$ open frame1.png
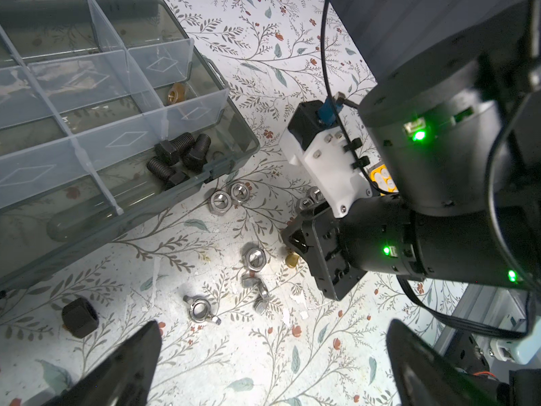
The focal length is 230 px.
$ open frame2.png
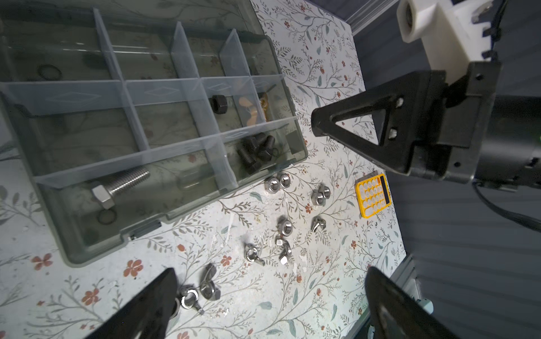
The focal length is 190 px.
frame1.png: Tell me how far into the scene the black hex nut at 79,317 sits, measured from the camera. approx. 16.9 cm
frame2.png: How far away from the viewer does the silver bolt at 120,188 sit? approx. 19.1 cm
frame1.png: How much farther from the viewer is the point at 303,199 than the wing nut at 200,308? approx. 9.4 cm
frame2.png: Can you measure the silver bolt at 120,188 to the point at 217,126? approx. 11.4 cm
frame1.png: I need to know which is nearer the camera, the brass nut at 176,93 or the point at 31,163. the point at 31,163
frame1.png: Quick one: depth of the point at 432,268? approx. 14.5 cm
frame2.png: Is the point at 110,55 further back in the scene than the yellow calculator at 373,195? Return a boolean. false
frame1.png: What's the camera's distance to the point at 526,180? approx. 9.5 cm
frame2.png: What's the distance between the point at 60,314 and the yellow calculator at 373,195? approx. 57.1 cm
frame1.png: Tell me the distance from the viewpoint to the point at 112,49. approx. 23.2 cm
